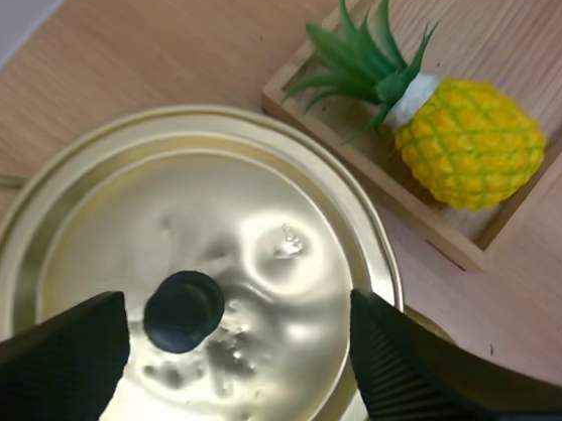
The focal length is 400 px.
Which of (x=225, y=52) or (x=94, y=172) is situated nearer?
(x=94, y=172)

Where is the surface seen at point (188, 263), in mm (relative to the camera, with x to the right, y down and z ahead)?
(-39, 22, 164)

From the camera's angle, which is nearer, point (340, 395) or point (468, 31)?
point (340, 395)

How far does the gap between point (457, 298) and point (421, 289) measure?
22 mm

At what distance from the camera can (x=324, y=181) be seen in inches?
6.77

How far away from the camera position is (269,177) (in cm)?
17.5

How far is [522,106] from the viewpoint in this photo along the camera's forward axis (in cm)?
24.2

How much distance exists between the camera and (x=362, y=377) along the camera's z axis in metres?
0.103

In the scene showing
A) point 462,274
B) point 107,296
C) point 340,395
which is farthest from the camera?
point 462,274

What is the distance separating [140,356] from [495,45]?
268 mm

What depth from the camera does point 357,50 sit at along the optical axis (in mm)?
190

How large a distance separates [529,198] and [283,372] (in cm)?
16.6

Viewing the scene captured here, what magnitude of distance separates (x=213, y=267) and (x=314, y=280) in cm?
4.3

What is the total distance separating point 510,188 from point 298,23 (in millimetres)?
166

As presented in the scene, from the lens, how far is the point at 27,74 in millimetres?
254

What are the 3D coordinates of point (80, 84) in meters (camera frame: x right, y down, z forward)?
(-0.131, -0.083, 0.253)

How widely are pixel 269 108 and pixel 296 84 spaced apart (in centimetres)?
2.2

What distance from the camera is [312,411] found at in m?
0.161

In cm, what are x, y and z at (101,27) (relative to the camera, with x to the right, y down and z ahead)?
(-12.0, -12.2, 25.8)

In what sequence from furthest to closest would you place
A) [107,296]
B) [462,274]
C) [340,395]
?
[462,274]
[340,395]
[107,296]

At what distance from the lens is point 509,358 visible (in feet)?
0.763

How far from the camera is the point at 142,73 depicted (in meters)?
0.254

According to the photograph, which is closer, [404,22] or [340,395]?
[340,395]
